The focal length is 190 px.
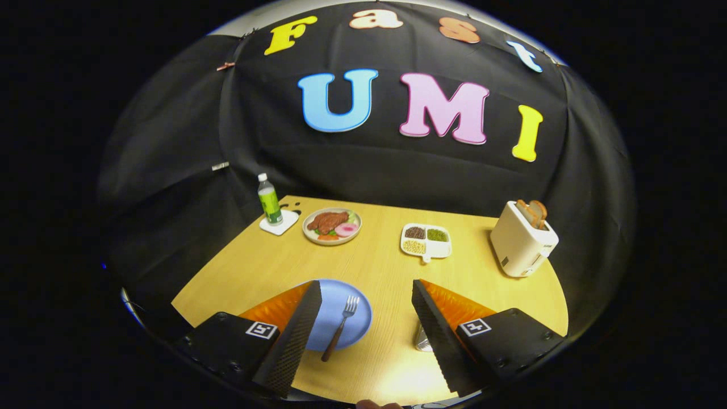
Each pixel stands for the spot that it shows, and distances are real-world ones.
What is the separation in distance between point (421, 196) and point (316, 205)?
470mm

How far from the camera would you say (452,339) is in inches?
2.46

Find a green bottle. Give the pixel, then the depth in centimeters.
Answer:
(270, 204), 60.1 centimeters

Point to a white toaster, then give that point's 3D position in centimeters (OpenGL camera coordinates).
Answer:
[522,239], at (39.8, -8.0, -35.2)

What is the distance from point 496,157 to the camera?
2.029ft

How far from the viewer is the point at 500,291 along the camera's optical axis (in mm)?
351

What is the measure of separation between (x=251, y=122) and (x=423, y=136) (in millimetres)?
834

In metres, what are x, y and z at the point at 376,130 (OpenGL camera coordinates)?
(0.036, 0.371, -0.668)

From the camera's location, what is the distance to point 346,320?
1.050 ft

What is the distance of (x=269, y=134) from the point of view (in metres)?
0.737

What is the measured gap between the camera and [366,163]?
752 mm

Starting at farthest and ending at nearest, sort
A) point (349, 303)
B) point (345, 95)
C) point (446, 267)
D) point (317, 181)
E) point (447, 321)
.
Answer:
point (317, 181) → point (345, 95) → point (446, 267) → point (349, 303) → point (447, 321)

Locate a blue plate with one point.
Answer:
[358, 318]

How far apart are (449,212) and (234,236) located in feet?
3.956

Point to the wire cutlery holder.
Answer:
[422,340]

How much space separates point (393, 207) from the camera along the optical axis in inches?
31.30

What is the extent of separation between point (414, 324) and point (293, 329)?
33.5 centimetres

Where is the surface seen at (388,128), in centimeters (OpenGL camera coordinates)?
(8.2, 37.5, -65.6)

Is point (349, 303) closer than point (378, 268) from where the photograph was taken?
Yes

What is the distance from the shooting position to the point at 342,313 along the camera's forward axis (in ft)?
1.105

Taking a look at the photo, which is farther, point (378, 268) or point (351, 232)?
point (351, 232)
